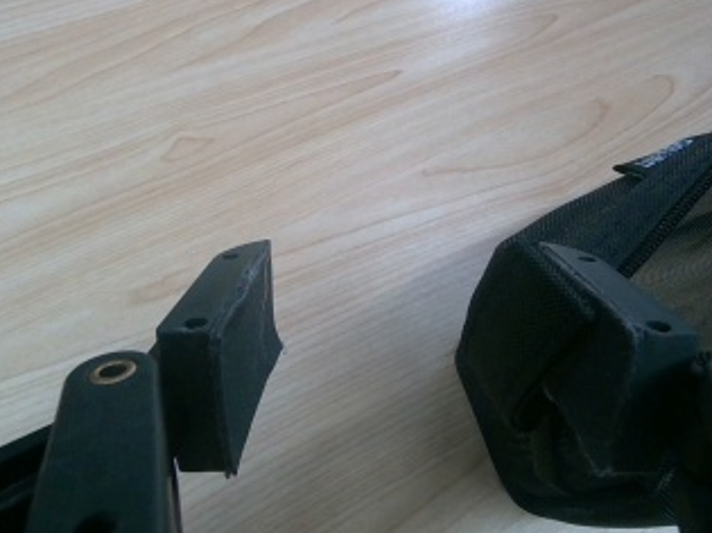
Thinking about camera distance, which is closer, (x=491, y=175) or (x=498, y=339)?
(x=498, y=339)

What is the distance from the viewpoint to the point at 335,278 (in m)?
0.171

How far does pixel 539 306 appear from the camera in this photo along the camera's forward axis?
8.9cm

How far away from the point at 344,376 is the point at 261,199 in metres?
0.076

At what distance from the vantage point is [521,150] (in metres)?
0.206

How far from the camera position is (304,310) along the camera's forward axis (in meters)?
0.165

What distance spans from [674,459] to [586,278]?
1.18 inches

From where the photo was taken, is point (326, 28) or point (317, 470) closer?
point (317, 470)

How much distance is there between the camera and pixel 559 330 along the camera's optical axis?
3.30 inches

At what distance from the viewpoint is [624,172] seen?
0.664 feet

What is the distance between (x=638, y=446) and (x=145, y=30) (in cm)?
26.1

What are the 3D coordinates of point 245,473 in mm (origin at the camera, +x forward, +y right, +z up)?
(139, -31, -59)

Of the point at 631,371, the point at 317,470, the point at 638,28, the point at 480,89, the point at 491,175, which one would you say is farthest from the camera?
the point at 638,28

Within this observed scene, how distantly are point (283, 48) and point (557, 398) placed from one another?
208mm

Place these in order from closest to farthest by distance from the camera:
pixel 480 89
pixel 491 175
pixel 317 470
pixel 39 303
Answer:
1. pixel 317 470
2. pixel 39 303
3. pixel 491 175
4. pixel 480 89

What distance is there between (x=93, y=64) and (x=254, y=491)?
7.90 inches

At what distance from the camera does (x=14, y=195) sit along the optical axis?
0.185 meters

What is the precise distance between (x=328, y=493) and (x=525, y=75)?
0.200 metres

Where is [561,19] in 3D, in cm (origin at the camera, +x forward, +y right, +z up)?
(25.5, 10.8, 13.0)

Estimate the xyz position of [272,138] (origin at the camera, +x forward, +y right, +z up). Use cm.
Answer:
(20.4, -3.5, 5.3)

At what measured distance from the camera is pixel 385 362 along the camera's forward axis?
15.7 cm

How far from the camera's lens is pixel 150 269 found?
0.559ft
